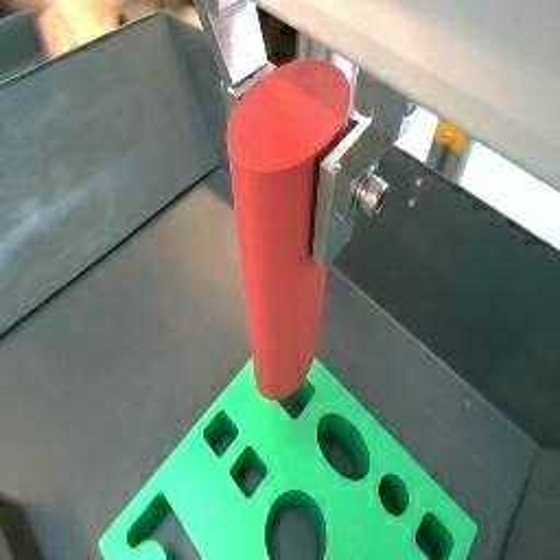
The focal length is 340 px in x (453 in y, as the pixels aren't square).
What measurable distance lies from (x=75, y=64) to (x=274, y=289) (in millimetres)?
472

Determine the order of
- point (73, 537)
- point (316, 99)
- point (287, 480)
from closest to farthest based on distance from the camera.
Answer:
1. point (316, 99)
2. point (287, 480)
3. point (73, 537)

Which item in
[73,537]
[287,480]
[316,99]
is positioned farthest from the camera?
[73,537]

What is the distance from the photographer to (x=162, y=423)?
38.3 centimetres

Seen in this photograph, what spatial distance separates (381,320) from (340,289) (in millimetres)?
63

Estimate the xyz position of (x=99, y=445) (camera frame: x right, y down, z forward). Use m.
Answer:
(-0.191, 0.136, 0.371)

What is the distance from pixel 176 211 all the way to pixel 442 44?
51.9cm

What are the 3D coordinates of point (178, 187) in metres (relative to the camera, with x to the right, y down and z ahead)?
(-0.157, -0.114, 0.559)

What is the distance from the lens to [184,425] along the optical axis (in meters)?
0.382

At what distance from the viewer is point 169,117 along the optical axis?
1.772 ft

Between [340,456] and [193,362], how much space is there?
19.0 cm

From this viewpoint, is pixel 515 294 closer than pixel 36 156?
Yes

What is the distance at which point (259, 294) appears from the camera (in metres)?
0.144

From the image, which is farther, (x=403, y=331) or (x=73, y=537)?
(x=403, y=331)

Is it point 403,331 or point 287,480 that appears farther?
point 403,331

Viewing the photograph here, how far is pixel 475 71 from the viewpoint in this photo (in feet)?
0.212

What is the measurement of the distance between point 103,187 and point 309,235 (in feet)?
1.503

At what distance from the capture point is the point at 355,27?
0.078 m

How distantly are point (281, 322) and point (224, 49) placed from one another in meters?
0.086

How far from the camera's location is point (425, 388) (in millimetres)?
403

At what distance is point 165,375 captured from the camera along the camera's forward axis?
0.411m

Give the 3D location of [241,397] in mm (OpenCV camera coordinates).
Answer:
(-32, 89, 346)

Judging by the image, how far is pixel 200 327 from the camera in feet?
1.454
